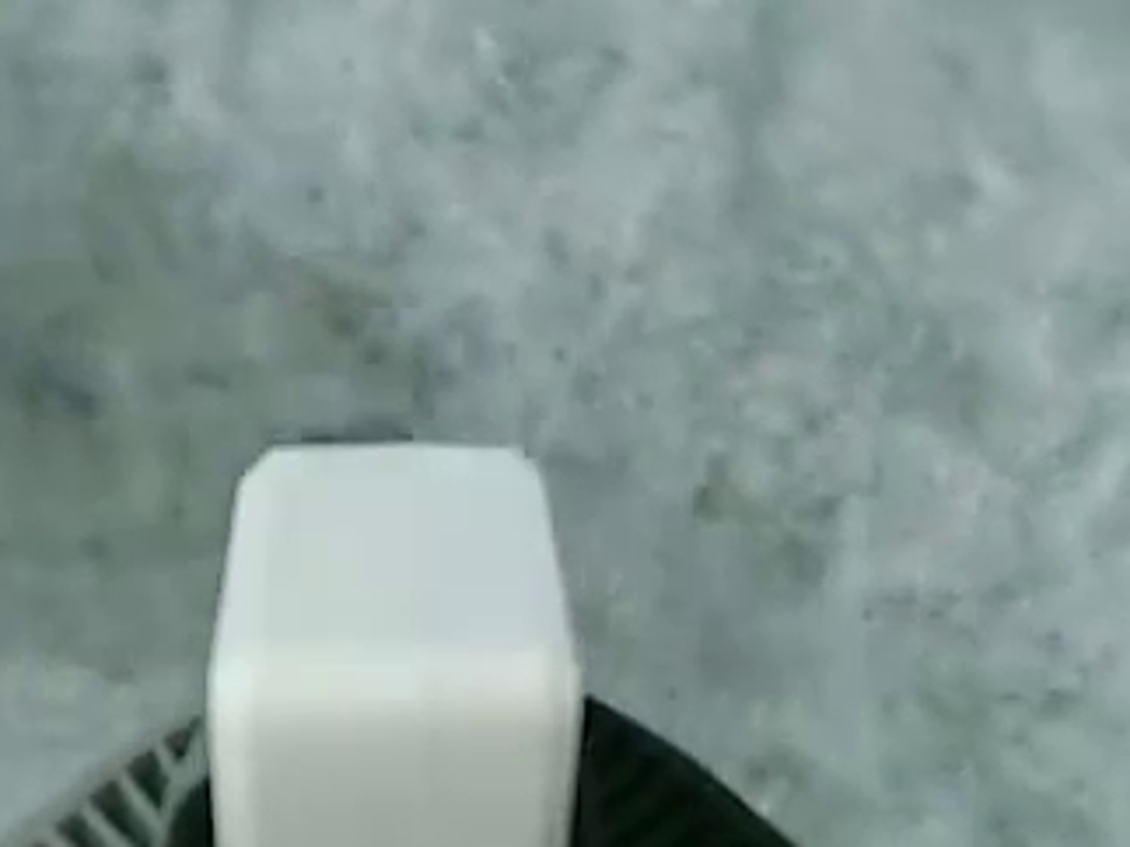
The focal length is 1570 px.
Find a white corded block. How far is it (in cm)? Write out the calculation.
Location: (393, 712)
Edges: (218, 833), (565, 833)
Size in the image = 565 − 218 = 347 px
Physical size ≈ 2.3 cm
Distance = focal length × physical size / size in the image = 1570 × 2.3 / 347 = 10.4 cm
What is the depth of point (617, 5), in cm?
12.2
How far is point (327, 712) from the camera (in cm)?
10.1
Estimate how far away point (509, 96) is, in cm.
12.5
